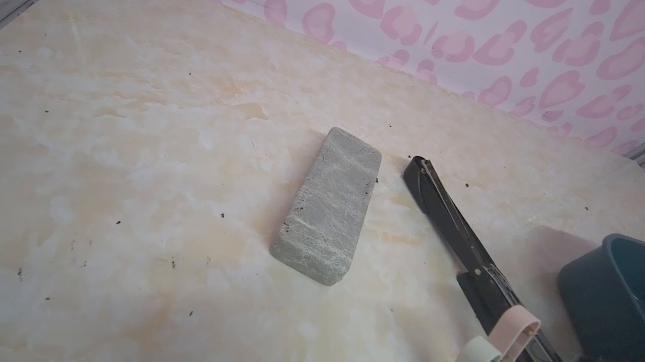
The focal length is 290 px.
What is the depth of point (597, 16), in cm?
47.4
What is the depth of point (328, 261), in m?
0.229
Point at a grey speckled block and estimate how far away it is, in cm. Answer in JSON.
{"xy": [315, 242], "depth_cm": 23.4}
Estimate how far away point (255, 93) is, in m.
0.366
